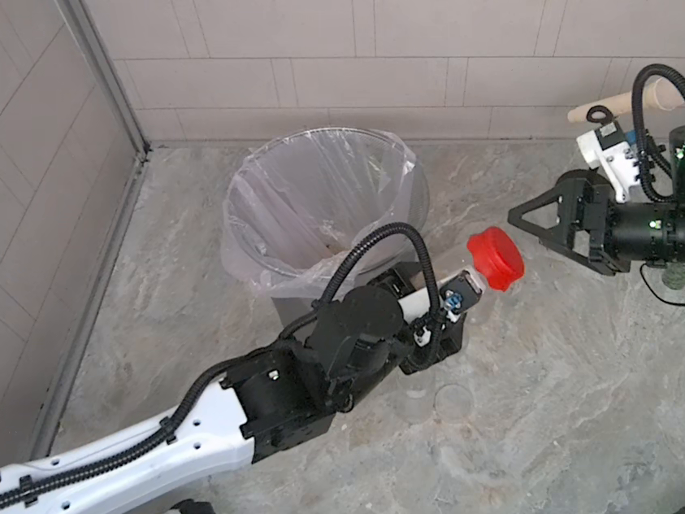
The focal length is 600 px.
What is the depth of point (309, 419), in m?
0.514
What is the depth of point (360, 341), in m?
0.501
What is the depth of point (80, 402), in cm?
88.1
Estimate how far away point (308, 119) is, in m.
1.218
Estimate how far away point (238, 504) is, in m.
0.798
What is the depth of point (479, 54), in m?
1.119
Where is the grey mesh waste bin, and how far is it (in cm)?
(296, 204), 89.5 cm
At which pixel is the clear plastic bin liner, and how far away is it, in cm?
(295, 204), 88.9 cm
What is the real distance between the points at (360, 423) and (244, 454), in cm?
40.4
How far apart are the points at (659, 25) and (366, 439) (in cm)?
84.5
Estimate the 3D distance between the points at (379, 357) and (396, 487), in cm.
38.7
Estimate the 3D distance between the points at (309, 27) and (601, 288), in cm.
68.2
